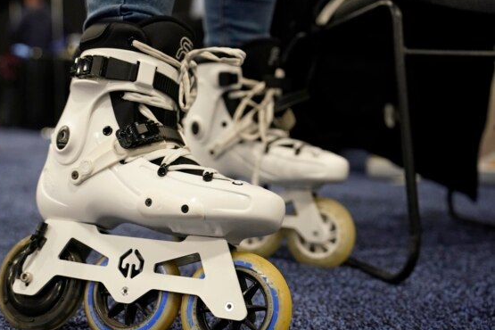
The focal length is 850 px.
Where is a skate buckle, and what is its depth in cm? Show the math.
Location: (139, 135)
Edges: (117, 138), (160, 130)
Size in pixels = √((160 - 117)² + (138 - 130)²) = 44 px
True size ≈ 4.8 cm
Depth = focal length × true size / size in pixels = 850 × 4.8 / 44 = 92.7 cm
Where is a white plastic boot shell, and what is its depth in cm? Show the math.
Location: (140, 174)
Edges: (54, 131), (274, 231)
Size in pixels = √((274 - 54)² + (231 - 131)²) = 242 px
True size ≈ 26.9 cm
Depth = focal length × true size / size in pixels = 850 × 26.9 / 242 = 94.5 cm
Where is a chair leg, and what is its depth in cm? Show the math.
Location: (408, 165)
Edges: (397, 283), (400, 10)
Size in pixels = √((400 - 397)² + (283 - 10)²) = 273 px
True size ≈ 36.5 cm
Depth = focal length × true size / size in pixels = 850 × 36.5 / 273 = 113.6 cm
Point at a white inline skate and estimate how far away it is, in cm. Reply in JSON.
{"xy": [147, 192], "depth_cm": 93.1}
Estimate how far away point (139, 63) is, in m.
0.951
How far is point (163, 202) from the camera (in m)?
0.915
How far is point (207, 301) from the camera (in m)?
0.889
